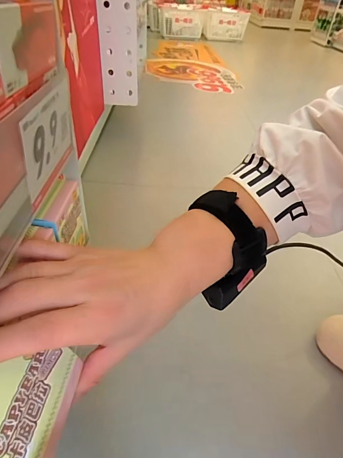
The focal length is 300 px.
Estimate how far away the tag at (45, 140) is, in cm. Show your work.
Edge pixels: (66, 79), (32, 203)
Actual size ≈ 9.1 cm
Size in pixels = √((66 - 32)² + (203 - 79)²) = 129 px
Distance from the camera = focal length · actual size / size in pixels = 300 · 9.1 / 129 = 21.2 cm
